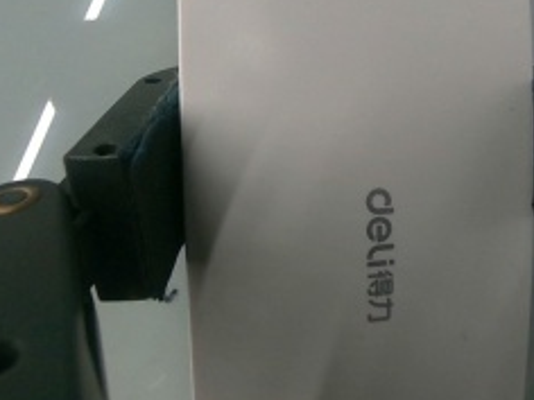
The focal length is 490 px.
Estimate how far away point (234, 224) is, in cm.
8.4
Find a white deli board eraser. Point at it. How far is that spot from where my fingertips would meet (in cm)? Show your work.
Where the fingertips would meet: at (350, 110), depth ≈ 10.8 cm
White deli board eraser: at (356, 23), depth ≈ 8.4 cm
Ahead = object depth - fingertip depth = 8.4 - 10.8 = -2.4 cm
Right of the fingertips ≈ 0.0 cm
Down from the fingertips ≈ -1.4 cm
Straight-line distance = √(ahead² + right² + down²) = √((-2.4)² + 0.0² + (-1.4)²) = 2.8 cm
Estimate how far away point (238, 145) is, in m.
0.08
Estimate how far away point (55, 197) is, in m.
0.07
